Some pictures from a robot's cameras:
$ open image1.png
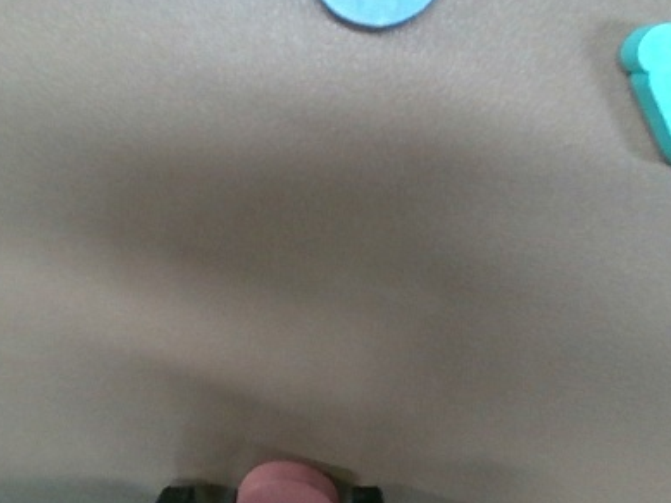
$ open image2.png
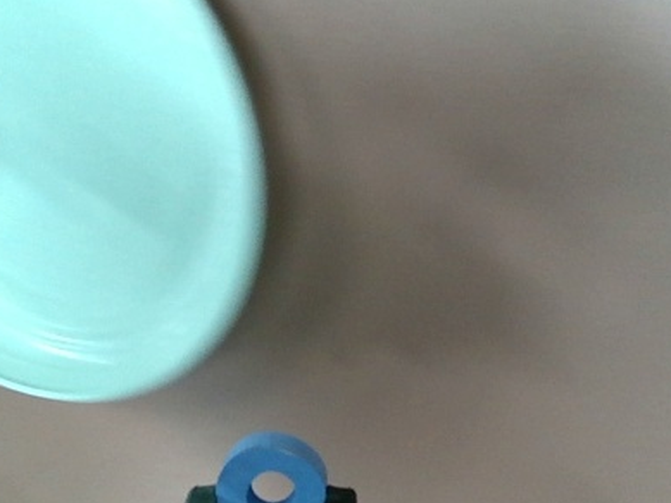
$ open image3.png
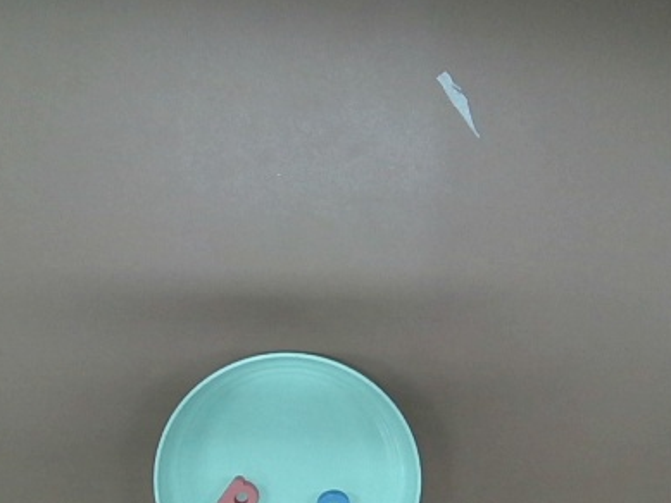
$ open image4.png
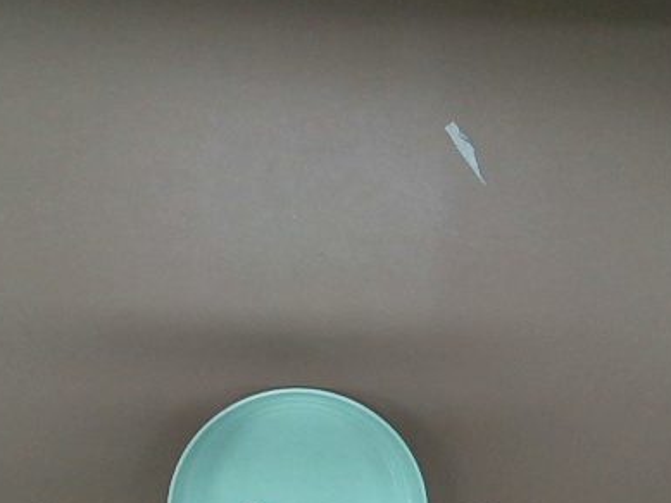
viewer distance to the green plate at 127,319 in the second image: 26 centimetres
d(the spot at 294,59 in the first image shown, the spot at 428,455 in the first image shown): 9 centimetres
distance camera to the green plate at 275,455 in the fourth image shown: 52 centimetres
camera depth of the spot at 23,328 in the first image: 14 centimetres
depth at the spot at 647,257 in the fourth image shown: 53 centimetres
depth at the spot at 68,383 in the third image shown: 50 centimetres
